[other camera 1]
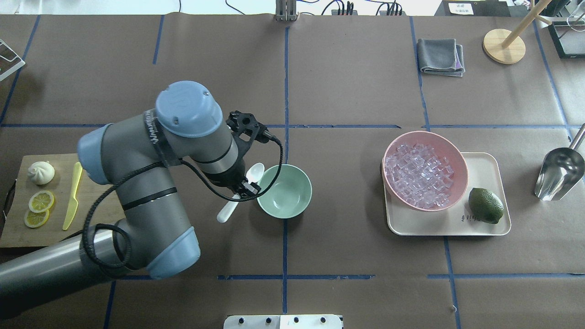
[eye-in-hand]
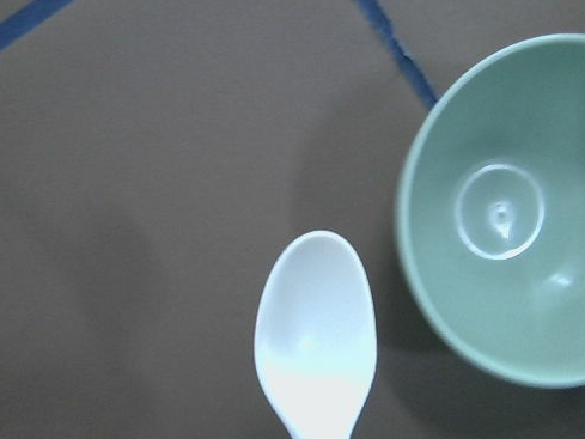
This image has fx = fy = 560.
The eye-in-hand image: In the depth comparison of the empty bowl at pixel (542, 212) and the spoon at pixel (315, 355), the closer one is the spoon.
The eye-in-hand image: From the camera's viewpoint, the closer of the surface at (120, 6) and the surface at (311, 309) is the surface at (311, 309).
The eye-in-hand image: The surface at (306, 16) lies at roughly 26.4 cm from the camera.
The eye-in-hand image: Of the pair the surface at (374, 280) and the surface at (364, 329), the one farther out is the surface at (374, 280).
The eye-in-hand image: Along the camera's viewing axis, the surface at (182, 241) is 25.5 cm out.
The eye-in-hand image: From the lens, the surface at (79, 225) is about 25.0 cm away.
